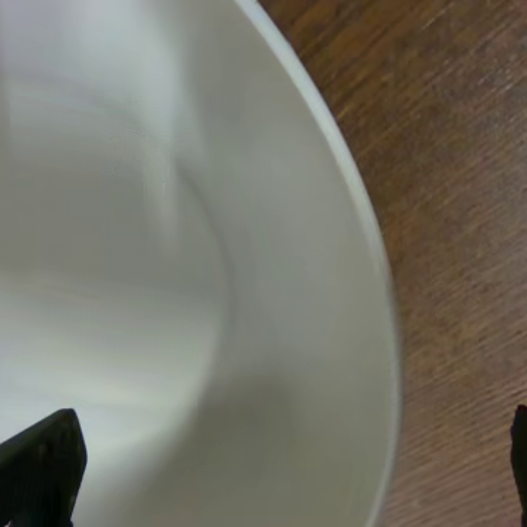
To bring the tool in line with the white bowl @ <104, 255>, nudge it left.
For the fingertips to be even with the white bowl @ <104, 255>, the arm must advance 5.2 centimeters.
